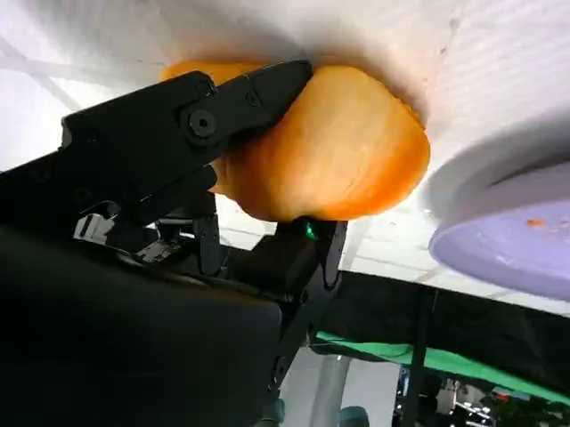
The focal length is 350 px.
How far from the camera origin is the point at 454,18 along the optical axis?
94 millimetres

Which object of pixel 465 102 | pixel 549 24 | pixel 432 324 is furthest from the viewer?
pixel 432 324

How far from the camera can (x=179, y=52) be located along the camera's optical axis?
5.54 inches

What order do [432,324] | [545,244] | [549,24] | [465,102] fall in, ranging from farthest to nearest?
[432,324] → [545,244] → [465,102] → [549,24]

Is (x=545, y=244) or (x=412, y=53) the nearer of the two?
(x=412, y=53)

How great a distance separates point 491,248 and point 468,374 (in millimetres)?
723

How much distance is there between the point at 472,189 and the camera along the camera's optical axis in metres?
0.178

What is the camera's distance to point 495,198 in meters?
0.141

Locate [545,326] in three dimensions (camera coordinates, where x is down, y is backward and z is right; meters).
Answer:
(0.222, -0.700, 0.528)

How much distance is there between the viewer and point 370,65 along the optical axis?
121 millimetres

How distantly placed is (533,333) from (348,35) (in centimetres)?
81.9

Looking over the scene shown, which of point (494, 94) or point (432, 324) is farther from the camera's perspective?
point (432, 324)

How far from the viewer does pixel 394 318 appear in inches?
29.46

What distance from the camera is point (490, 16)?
0.090 metres

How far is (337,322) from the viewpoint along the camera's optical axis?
2.491 feet

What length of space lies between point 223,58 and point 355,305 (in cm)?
70.9

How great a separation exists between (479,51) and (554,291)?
205 millimetres

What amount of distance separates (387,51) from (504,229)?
0.144 m

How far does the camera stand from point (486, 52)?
0.100 meters

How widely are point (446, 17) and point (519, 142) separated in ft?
0.217

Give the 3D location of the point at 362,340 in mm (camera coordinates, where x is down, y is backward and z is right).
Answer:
(260, -733, 164)

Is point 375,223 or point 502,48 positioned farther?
point 375,223

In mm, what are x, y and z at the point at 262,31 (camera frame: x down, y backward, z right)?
(-64, -120, -8)
